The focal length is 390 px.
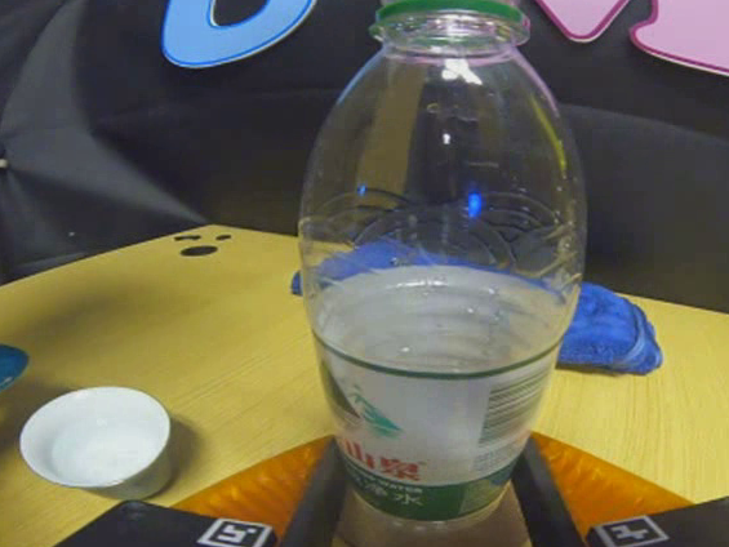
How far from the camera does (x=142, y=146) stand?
1.893 ft

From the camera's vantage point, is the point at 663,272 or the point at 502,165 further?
the point at 663,272

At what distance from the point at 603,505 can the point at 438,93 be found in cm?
12.2

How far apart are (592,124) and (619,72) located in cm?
7.9

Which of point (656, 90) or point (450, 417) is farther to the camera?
point (656, 90)

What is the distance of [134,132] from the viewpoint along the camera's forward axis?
0.555 m

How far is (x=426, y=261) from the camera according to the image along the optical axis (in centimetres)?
7.6

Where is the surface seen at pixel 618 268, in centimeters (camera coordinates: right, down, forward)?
(28.6, -1.3, 37.7)

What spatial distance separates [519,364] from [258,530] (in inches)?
3.06

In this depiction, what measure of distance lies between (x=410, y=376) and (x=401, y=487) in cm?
5.0

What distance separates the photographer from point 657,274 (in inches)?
13.91

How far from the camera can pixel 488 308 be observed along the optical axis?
0.251 feet

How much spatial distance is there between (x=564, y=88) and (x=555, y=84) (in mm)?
10

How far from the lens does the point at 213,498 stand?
0.289 ft

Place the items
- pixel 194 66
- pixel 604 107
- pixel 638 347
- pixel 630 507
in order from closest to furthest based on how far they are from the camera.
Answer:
pixel 630 507
pixel 638 347
pixel 604 107
pixel 194 66

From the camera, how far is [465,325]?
0.254 ft

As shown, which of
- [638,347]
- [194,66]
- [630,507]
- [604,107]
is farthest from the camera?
[194,66]

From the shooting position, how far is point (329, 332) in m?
0.091

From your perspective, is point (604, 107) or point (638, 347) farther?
point (604, 107)

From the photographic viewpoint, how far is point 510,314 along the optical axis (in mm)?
77

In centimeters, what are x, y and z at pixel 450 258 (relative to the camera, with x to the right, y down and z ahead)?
(1.7, -0.3, 7.5)

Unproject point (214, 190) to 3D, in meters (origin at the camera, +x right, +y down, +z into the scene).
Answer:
(-0.282, -0.179, 0.667)
